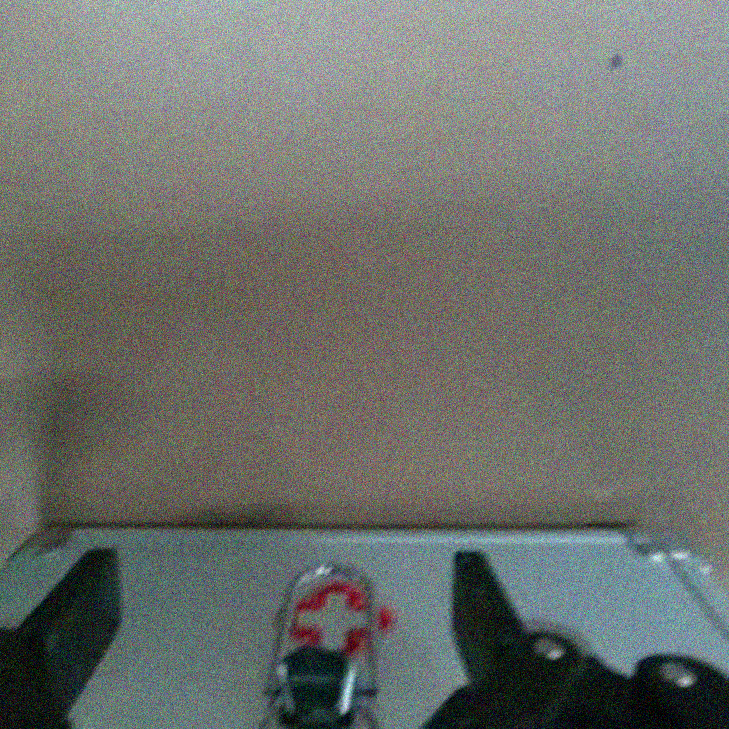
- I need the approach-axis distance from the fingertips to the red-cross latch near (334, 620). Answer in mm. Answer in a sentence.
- Ignoring sideways offset, the red-cross latch near (334, 620) is ahead of the fingertips along the gripper's pointing direction by 14 millimeters.
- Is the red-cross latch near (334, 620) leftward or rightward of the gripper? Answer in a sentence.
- To grasp the red-cross latch near (334, 620), the jaws have to slide right.
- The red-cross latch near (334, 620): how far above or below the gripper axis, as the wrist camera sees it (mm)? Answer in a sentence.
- To bring the jaws onto the red-cross latch near (334, 620) vertically in the wrist view, the gripper should travel 24 millimeters down.
